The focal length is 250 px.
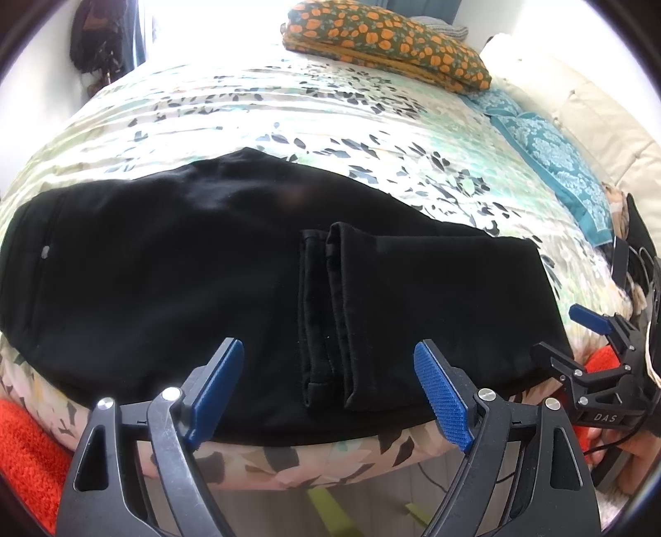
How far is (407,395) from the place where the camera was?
142mm

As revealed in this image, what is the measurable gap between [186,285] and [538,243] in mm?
495

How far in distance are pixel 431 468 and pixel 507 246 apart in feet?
2.055

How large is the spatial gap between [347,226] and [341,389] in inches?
4.39

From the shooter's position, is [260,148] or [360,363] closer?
[360,363]

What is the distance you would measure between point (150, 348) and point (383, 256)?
7.06 inches

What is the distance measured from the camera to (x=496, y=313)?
200 millimetres

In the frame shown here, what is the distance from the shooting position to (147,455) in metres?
0.100

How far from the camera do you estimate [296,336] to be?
0.162 metres

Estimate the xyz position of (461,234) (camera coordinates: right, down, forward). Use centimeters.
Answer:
(14.4, -4.2, 24.5)

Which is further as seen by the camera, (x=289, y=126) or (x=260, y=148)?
(x=289, y=126)

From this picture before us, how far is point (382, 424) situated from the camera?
142 mm

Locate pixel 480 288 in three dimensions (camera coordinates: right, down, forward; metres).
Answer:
(0.141, 0.014, 0.205)

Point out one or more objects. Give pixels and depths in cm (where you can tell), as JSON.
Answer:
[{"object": "small metal button", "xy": [46, 249]}, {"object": "bed", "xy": [289, 120], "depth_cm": 35.3}]

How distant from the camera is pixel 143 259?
0.495 feet

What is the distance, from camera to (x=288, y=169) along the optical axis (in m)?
0.225

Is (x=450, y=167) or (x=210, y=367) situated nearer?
(x=210, y=367)

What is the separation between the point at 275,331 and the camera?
15.9cm
